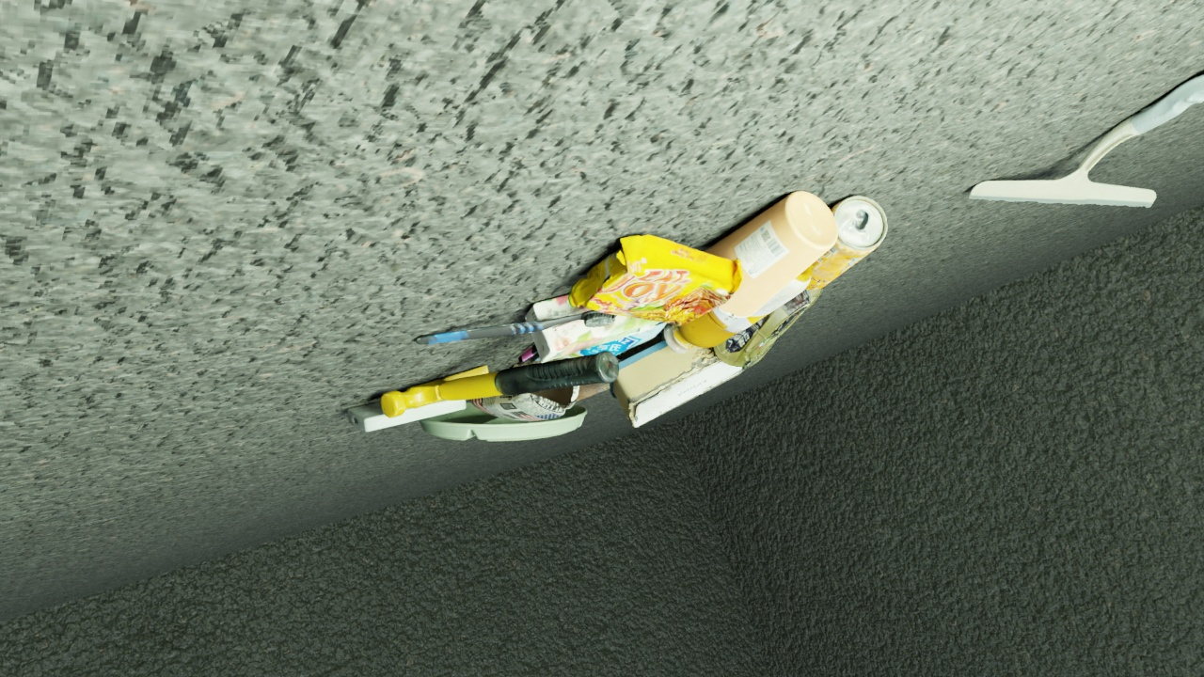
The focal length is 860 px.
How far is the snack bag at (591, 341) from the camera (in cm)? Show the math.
Edges: (533, 341), (665, 325)
Actual span parallel to the image plane ≈ 16.0 cm
Span in pixels = √((665 - 533)² + (341 - 325)²) = 133 px
Depth = focal length × actual span / span in pixels = 860 × 16.0 / 133 = 103.5 cm
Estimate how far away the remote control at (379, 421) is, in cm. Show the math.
Edges: (355, 424), (463, 400)
Actual span parallel to the image plane ≈ 13.2 cm
Span in pixels = √((463 - 355)² + (424 - 400)²) = 111 px
Depth = focal length × actual span / span in pixels = 860 × 13.2 / 111 = 102.3 cm
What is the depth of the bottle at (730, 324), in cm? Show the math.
Edges: (667, 344), (808, 284)
Actual span parallel to the image plane ≈ 16.6 cm
Span in pixels = √((808 - 667)² + (344 - 284)²) = 153 px
Depth = focal length × actual span / span in pixels = 860 × 16.6 / 153 = 93.3 cm
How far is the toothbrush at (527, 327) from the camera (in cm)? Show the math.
Edges: (414, 340), (614, 317)
Actual span parallel to the image plane ≈ 18.7 cm
Span in pixels = √((614 - 414)² + (340 - 317)²) = 201 px
Depth = focal length × actual span / span in pixels = 860 × 18.7 / 201 = 80.0 cm
